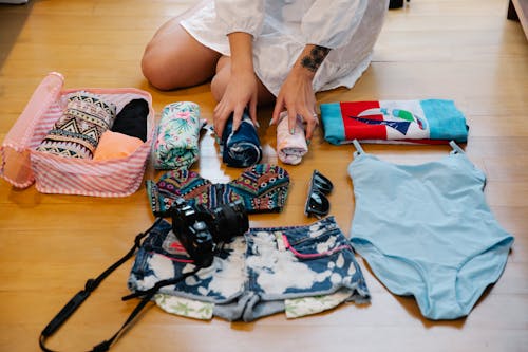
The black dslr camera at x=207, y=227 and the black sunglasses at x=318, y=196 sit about 0.27 m from each other.
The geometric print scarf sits 2.24 m from the camera.
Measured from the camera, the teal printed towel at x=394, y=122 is 2.33 m away.
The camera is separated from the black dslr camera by 1.99 m.
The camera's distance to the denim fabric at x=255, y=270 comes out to 1.98 m.
